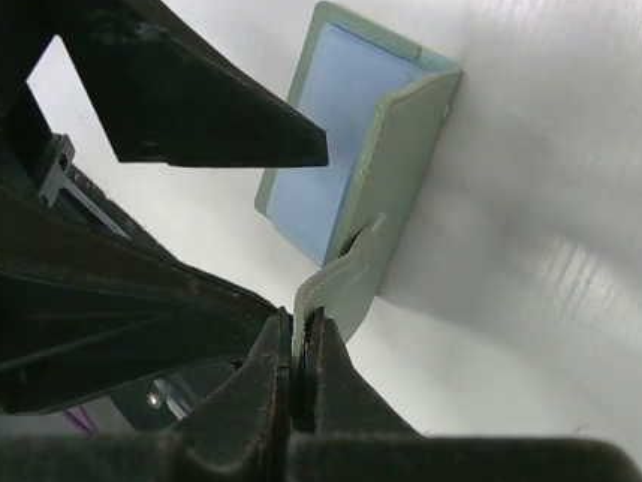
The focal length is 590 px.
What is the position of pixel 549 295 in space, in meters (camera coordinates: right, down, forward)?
(0.079, 0.019, 0.202)

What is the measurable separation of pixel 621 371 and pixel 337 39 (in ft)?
0.536

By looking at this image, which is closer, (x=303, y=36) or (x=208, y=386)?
(x=303, y=36)

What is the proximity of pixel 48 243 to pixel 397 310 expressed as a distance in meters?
0.160

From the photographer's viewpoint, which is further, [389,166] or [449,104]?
[449,104]

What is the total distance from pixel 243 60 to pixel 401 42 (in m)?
0.101

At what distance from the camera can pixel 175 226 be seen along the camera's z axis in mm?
368

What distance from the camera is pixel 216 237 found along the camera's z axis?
1.111 feet

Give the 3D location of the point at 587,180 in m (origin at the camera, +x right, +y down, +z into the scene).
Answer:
(0.086, -0.019, 0.188)

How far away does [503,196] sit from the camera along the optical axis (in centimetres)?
20.9

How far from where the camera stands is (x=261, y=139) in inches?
7.96

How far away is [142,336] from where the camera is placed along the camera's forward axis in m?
0.155

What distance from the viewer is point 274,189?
0.290 m

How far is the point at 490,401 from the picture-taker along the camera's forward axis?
226 mm

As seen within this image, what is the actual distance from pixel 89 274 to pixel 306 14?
0.181 m

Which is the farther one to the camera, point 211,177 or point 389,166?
point 211,177

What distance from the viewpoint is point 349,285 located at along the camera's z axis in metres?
0.170
